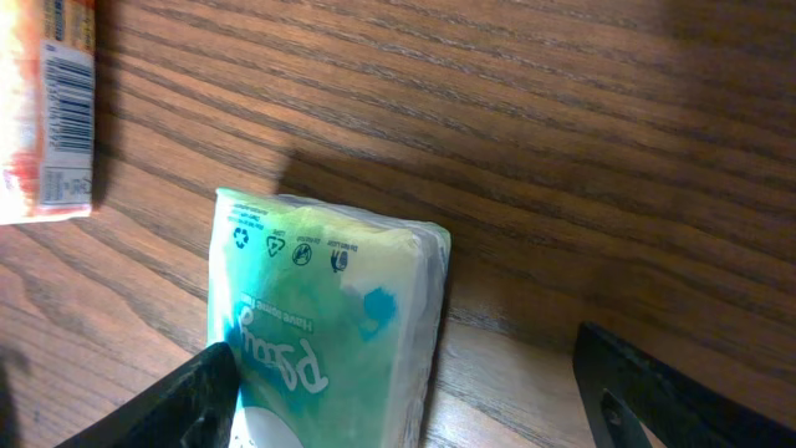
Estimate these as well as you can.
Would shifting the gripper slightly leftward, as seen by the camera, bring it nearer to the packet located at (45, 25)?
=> Yes
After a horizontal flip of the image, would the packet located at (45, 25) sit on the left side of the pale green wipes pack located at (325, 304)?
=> No
